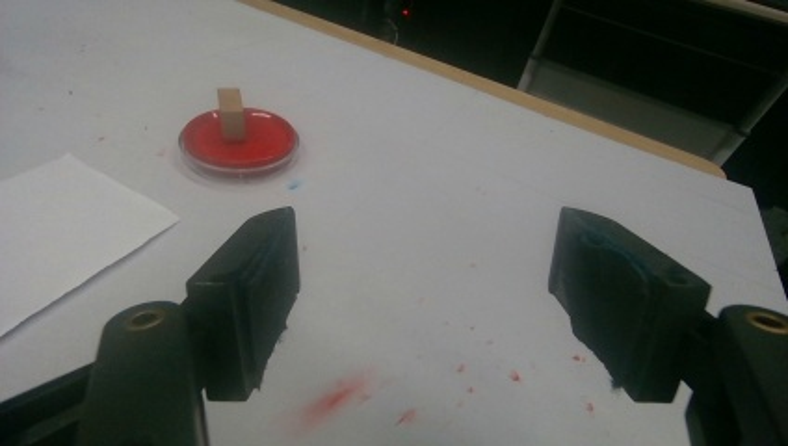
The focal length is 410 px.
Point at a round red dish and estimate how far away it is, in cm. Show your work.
Location: (253, 155)
Endpoints: (181, 141), (296, 141)
Apparent span = 296 - 181 = 115 px
Physical span ≈ 7.5 cm
Depth = focal length · physical span / apparent span = 410 · 7.5 / 115 = 26.7 cm
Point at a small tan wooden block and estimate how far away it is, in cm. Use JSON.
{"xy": [231, 106], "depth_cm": 26.7}
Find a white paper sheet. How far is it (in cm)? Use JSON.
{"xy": [77, 220], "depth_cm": 22.1}
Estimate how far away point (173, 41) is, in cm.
41.4
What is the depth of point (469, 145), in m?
0.36
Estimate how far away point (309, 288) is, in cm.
21.6
